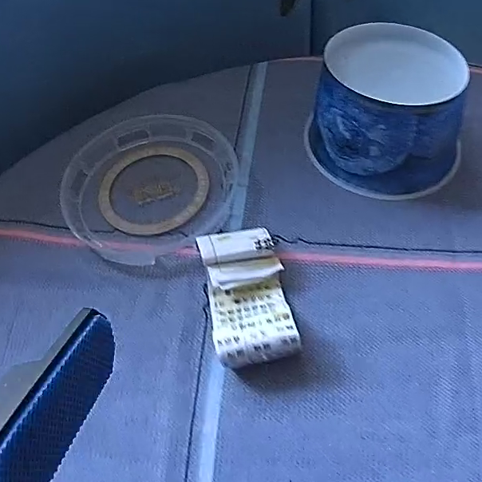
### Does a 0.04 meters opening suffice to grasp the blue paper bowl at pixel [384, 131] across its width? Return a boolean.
false

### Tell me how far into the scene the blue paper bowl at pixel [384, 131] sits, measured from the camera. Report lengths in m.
It's about 0.216 meters away.

